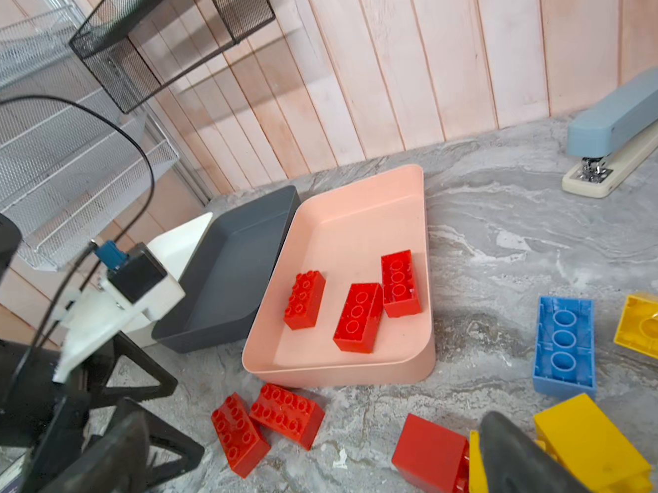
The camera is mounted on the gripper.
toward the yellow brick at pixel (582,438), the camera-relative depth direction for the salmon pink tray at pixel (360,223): closer
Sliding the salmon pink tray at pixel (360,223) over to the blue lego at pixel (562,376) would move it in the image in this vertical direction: down.
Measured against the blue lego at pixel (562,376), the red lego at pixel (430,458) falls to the left in the image.
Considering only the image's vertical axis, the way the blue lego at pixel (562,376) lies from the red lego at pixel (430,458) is up.
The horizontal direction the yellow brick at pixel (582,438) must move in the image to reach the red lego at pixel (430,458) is left.
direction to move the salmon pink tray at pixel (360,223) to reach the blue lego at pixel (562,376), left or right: right
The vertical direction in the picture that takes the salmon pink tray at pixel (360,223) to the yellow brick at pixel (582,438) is down.
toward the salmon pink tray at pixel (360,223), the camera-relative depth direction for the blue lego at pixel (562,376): farther
